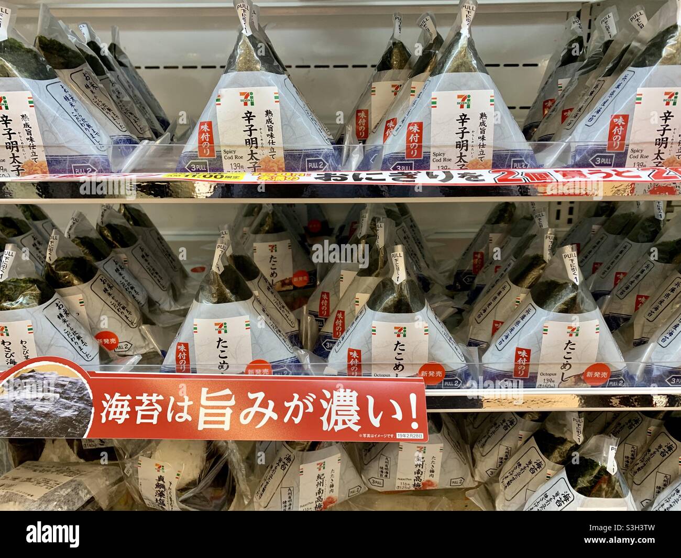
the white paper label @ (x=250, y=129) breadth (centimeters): 3.8
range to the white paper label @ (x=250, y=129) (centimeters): 45.4
